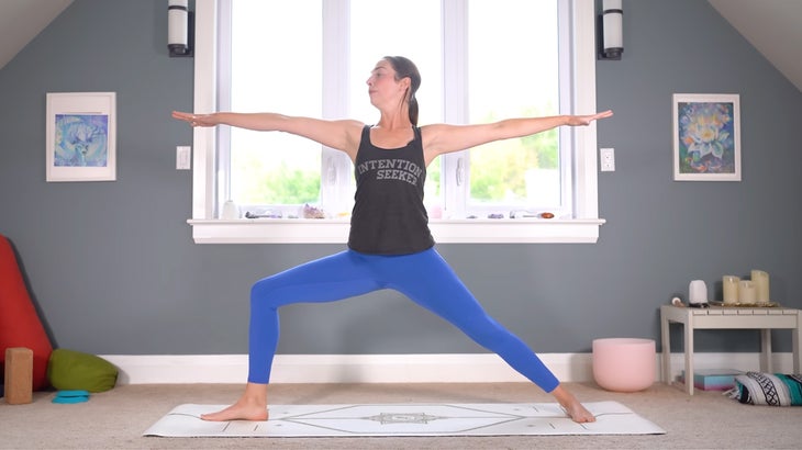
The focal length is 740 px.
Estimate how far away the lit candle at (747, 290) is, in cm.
375.4
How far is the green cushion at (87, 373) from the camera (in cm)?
359.2
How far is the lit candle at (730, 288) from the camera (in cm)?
376.6
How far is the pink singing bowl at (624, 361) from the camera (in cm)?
354.7
